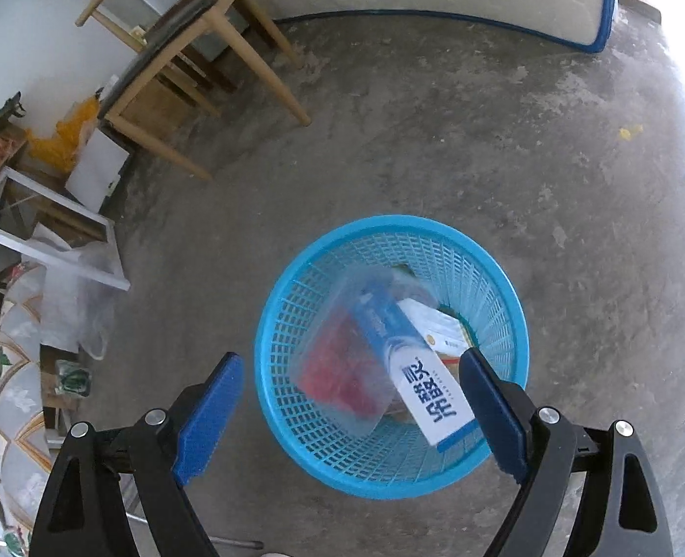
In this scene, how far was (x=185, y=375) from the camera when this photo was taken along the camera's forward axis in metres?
0.630

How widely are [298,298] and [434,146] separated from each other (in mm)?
399

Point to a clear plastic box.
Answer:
(348, 359)

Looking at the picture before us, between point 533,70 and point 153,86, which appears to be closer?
point 533,70

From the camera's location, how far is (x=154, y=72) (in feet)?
1.399

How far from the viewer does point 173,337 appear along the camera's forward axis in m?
0.685

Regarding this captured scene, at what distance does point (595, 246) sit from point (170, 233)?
104.6 centimetres

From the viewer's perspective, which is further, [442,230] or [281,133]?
[281,133]

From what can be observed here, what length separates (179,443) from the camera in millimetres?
62

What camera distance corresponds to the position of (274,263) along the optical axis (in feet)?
1.937

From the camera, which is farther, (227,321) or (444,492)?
(227,321)

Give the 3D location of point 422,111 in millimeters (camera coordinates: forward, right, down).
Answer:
(543, 164, -346)

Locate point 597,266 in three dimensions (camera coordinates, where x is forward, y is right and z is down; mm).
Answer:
(329, 377, -16)

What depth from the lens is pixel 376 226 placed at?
0.866ft

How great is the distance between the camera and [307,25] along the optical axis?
0.913m

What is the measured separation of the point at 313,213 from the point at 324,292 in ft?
0.992

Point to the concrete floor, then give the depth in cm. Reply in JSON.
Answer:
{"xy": [525, 148], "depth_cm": 42.5}

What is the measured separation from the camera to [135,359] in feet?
2.488

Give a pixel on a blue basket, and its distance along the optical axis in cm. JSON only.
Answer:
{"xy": [304, 290], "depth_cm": 30.0}

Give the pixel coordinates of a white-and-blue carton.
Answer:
[444,401]

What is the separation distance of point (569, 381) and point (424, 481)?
0.900ft
